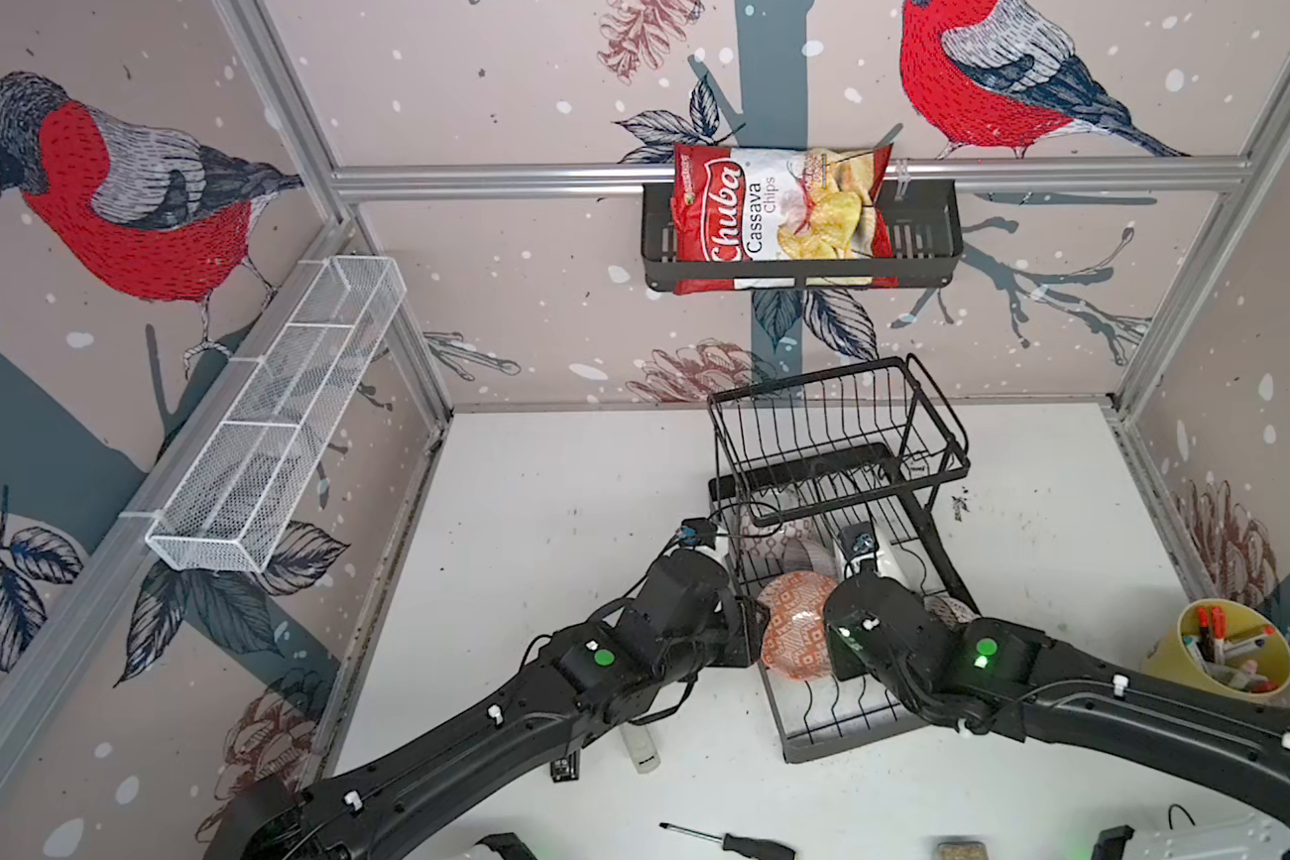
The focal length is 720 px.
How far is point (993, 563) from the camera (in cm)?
105.5
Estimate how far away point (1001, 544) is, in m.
1.056
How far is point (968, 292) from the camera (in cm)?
112.1
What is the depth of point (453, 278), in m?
1.091
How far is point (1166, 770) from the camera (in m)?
0.485
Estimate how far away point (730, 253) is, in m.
0.896
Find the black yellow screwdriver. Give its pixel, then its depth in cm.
(781, 857), 77.4 cm
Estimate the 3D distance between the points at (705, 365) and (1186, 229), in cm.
74.1
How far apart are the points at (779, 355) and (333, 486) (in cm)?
69.6
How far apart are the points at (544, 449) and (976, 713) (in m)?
0.898
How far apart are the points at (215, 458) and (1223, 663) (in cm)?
111.8
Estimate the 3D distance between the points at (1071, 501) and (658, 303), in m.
0.706
